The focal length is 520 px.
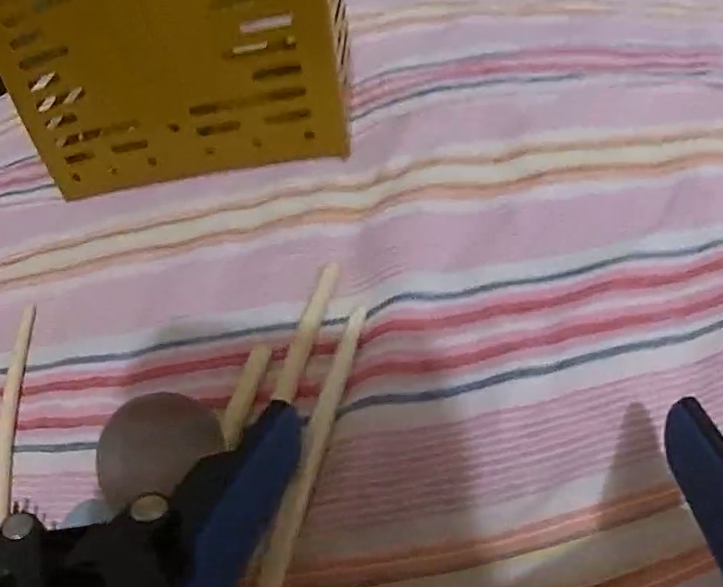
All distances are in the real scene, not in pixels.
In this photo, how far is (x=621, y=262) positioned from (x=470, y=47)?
0.155 m

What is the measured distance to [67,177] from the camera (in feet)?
0.707

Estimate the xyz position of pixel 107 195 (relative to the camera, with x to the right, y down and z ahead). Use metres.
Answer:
(-0.121, -0.042, 0.219)

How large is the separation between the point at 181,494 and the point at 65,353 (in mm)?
106

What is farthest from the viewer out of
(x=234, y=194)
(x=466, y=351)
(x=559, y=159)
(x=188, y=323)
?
(x=234, y=194)

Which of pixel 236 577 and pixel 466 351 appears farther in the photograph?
pixel 466 351

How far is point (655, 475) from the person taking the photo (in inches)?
4.24

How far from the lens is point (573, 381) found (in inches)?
5.04

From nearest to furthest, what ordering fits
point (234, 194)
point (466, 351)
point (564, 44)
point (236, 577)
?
point (236, 577), point (466, 351), point (234, 194), point (564, 44)

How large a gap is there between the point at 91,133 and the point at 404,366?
17.0 cm

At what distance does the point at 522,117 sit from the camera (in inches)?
7.92

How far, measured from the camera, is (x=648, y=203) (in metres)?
0.161

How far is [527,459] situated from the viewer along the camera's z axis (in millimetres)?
118

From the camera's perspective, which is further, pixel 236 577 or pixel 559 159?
pixel 559 159

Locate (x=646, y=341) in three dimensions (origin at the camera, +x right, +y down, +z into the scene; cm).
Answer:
(8.0, 1.5, 13.0)

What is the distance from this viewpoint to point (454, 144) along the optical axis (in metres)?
0.195

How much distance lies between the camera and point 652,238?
0.497 feet

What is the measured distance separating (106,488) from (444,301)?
0.360 ft

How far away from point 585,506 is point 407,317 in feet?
0.236

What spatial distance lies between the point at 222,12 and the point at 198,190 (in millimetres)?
75

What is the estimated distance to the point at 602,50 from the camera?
0.230m

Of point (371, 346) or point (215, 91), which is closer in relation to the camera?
point (371, 346)

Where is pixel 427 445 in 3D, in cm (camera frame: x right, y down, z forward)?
(1.5, 3.8, 12.5)
